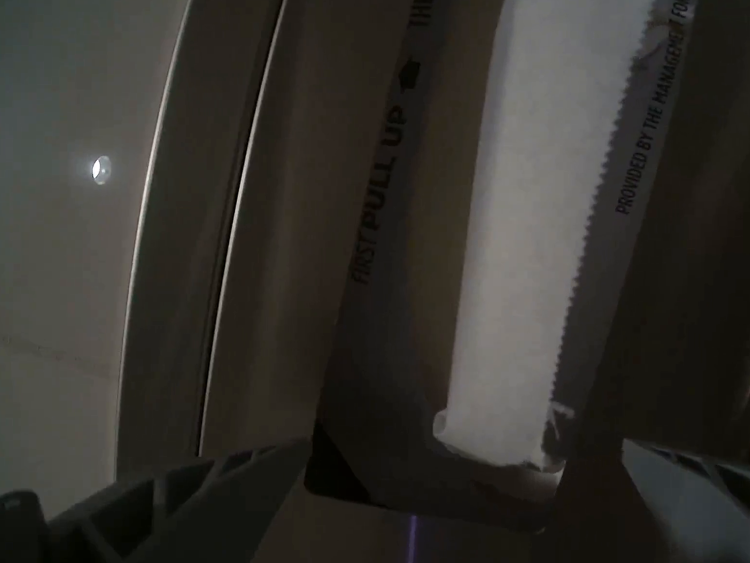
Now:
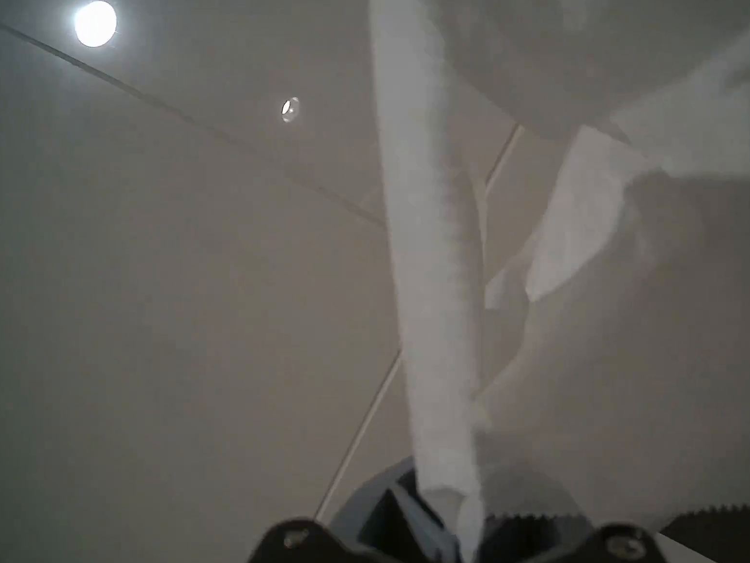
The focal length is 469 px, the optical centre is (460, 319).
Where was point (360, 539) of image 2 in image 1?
on the gripper
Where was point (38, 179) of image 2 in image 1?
out of view
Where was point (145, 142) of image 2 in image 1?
out of view
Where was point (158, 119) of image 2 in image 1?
out of view
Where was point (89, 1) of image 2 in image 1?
out of view
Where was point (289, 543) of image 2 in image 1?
on the gripper
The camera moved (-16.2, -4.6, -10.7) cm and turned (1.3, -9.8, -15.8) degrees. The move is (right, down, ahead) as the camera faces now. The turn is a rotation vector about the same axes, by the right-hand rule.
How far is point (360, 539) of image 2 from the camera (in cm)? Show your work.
Match in image 1: it moves with the camera, so can't triangulate
Depth ≈ 7.8 cm
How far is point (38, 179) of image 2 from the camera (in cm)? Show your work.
Match in image 1: out of view, so can't triangulate
Depth ≈ 29.6 cm
